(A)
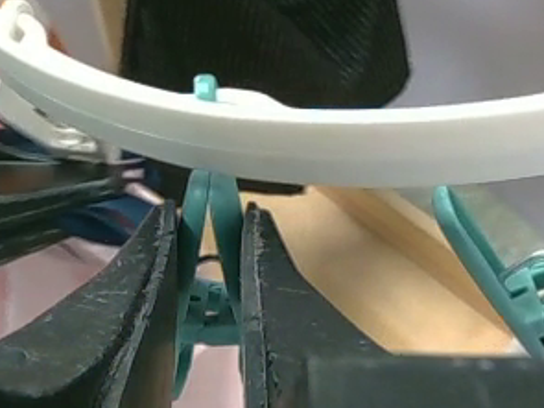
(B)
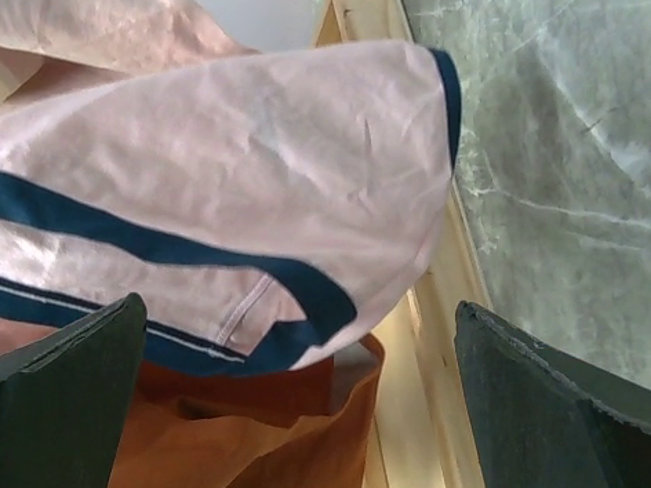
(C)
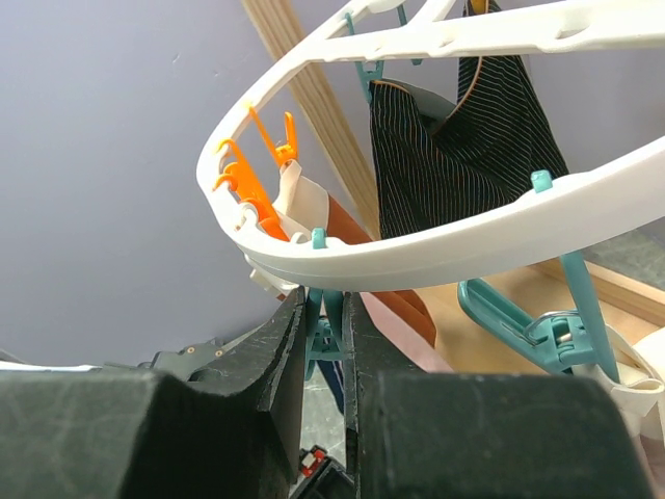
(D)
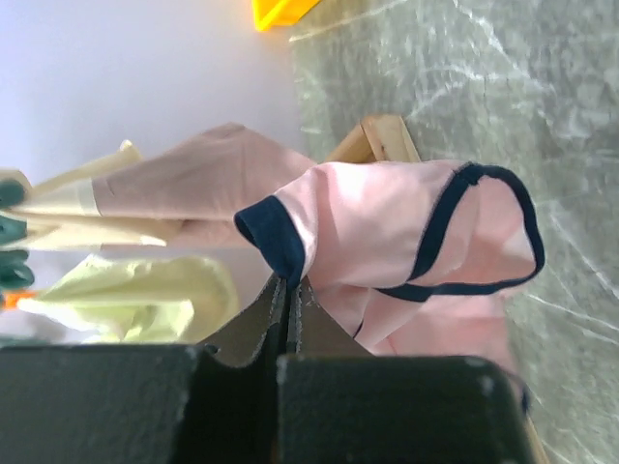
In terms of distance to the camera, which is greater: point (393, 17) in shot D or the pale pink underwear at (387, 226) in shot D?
point (393, 17) in shot D

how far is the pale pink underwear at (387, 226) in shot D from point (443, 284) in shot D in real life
54 mm

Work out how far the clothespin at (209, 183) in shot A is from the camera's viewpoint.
141 mm

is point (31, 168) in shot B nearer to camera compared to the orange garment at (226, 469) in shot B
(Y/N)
Y

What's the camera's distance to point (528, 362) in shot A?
36 mm

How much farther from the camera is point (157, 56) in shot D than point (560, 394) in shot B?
454 mm

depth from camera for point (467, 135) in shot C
271 mm

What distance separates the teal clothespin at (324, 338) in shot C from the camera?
144 mm

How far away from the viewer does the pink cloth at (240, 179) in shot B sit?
198 mm

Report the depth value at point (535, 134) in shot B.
286 mm

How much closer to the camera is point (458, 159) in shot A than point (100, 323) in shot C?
609 mm

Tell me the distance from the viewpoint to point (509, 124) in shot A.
116 mm

